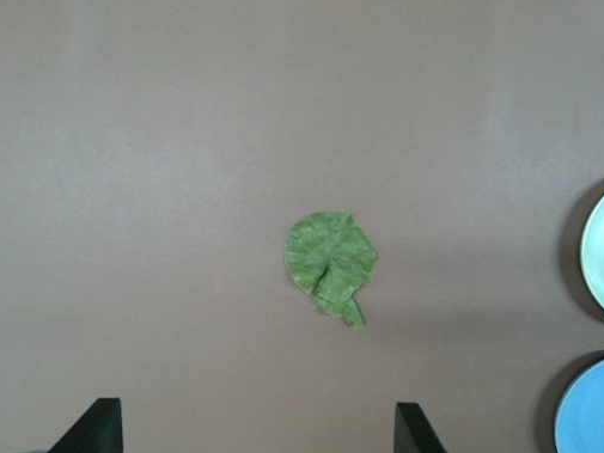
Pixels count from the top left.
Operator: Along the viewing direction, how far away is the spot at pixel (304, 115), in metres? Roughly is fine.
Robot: Roughly 0.58 metres
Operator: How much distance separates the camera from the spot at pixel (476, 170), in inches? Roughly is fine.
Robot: Roughly 23 inches
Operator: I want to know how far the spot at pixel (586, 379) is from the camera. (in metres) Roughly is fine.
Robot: Roughly 0.58 metres
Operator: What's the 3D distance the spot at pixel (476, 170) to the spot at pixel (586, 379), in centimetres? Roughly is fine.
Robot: Roughly 30 centimetres
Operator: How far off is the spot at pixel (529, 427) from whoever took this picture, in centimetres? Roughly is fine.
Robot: Roughly 59 centimetres
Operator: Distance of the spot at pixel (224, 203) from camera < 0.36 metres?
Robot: No
